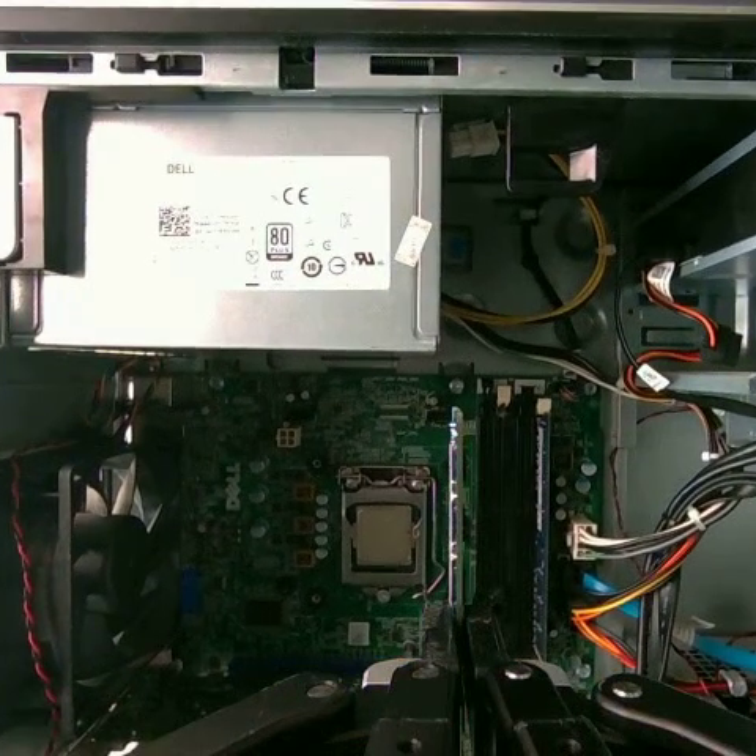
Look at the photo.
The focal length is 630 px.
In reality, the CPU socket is 2 in wide.
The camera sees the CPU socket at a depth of 13 in.
